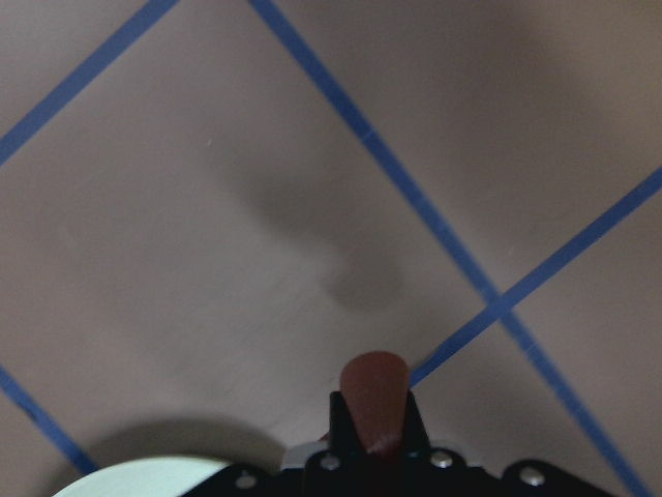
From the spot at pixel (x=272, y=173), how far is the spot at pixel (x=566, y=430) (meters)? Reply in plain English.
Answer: Close to 0.227 meters.
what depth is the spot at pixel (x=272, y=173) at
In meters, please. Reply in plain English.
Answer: The spot at pixel (x=272, y=173) sits about 0.256 meters away.
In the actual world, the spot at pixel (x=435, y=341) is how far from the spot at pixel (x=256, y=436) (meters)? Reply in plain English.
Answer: Just about 0.117 meters.
